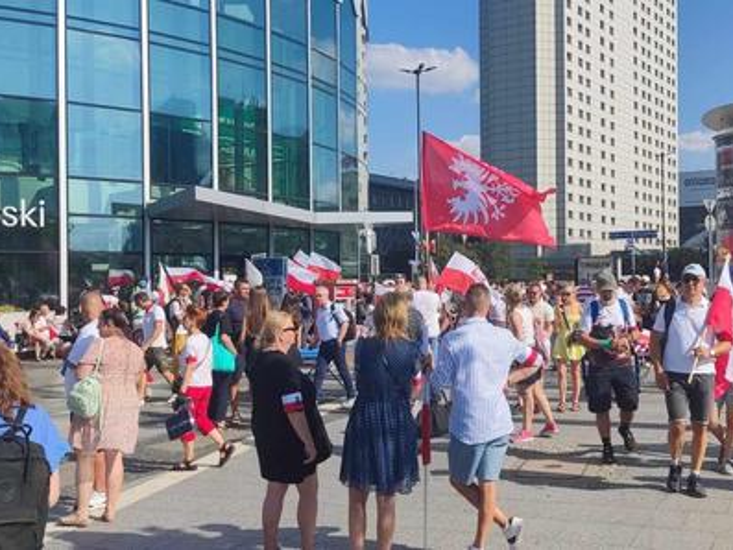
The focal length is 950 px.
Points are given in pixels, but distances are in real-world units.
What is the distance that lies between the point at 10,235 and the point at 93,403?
25.7m

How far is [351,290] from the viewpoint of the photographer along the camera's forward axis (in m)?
27.6

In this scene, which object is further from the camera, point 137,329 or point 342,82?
point 342,82

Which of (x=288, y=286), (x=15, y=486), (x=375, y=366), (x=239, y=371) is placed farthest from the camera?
(x=288, y=286)

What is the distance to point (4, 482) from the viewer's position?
3762 mm

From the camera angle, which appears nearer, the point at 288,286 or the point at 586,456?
the point at 586,456

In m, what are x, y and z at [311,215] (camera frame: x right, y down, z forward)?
(-2.16, -2.36, 37.75)

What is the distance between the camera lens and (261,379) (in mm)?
5824

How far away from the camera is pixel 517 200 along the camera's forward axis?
35.2 feet

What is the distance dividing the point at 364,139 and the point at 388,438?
43091 millimetres

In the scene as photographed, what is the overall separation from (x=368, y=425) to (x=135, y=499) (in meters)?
3.18

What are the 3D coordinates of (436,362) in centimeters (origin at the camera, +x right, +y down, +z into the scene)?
(44, 56, 599)

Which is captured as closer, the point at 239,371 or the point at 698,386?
the point at 698,386

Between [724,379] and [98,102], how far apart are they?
28.3m

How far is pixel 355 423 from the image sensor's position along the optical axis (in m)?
5.61

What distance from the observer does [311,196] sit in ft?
130

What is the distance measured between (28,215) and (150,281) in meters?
4.41

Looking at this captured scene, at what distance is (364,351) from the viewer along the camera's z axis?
5.61m

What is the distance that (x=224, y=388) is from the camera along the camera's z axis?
10313mm

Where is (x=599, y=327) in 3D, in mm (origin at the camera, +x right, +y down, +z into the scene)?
(2289, 519, 9184)

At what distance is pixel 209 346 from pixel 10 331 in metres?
17.3

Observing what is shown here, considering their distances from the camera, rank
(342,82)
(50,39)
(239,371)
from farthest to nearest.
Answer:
(342,82) > (50,39) > (239,371)

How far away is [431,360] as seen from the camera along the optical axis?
21.0 feet
